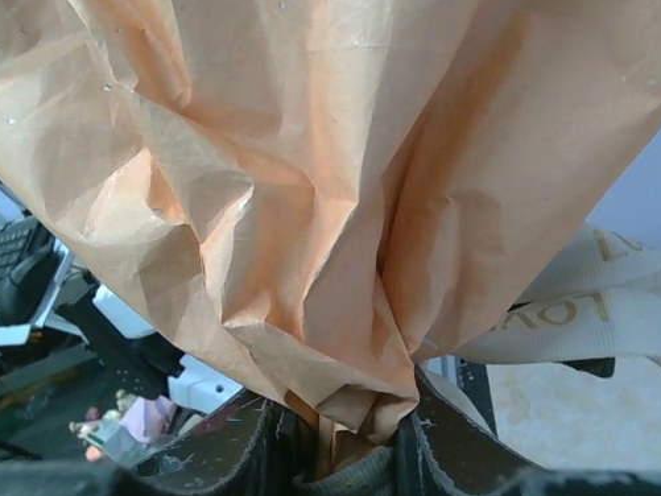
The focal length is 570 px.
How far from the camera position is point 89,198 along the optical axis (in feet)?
0.319

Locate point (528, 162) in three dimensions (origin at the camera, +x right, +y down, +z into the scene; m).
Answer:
(0.031, -0.013, 0.089)

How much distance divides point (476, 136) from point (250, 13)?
0.125 ft

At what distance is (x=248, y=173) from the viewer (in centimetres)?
8.8

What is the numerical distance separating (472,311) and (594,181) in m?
0.030

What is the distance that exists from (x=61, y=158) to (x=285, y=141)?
39mm

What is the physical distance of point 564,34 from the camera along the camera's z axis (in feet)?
0.275

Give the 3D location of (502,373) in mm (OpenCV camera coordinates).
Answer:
(217, 159, 703)

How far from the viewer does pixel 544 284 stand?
6.36 inches

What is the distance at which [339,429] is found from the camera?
0.325 feet

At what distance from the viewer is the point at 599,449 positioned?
0.552 metres

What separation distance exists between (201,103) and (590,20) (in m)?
0.059

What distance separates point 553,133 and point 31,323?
65.3cm

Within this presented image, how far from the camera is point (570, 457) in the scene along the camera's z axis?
56.2 centimetres

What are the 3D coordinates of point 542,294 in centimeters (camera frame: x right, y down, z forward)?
(6.1, 1.3, 16.1)

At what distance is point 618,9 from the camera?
0.266ft

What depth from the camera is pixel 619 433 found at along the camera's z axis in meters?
0.555

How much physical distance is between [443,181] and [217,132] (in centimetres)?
3.6
